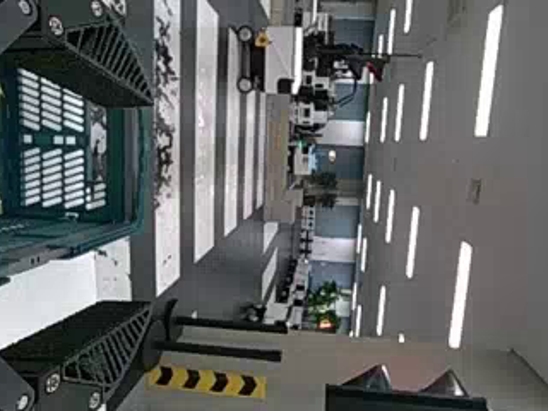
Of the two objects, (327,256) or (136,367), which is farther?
(327,256)

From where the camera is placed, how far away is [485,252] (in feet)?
11.497

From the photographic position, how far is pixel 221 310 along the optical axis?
433.2 centimetres

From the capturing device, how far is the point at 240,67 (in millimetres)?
4397

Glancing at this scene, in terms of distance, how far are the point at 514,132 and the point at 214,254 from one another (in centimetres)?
302.5

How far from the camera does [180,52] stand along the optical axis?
2697 mm

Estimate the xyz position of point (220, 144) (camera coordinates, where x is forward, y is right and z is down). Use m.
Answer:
(3.827, -0.547, -0.623)

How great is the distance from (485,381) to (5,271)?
3.020 m

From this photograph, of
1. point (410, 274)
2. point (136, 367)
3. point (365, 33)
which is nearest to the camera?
point (136, 367)

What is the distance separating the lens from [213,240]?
3.781 meters

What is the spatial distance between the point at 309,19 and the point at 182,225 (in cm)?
651.7

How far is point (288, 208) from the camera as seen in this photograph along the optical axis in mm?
6925

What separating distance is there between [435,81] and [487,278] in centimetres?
341.5

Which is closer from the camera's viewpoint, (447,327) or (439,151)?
(447,327)

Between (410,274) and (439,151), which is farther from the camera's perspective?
(410,274)

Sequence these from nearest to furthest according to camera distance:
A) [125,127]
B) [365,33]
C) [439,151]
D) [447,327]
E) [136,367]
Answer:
1. [125,127]
2. [136,367]
3. [447,327]
4. [439,151]
5. [365,33]

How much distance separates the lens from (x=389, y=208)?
867.6 cm

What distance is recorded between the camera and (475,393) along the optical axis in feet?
7.792

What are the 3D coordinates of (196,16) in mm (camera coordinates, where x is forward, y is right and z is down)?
(2943, -613, -1501)

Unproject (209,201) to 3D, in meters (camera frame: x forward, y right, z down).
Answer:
(3.614, -0.614, -0.041)

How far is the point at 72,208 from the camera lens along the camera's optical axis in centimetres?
42.9

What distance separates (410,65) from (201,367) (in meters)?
6.985

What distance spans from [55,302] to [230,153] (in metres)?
3.743
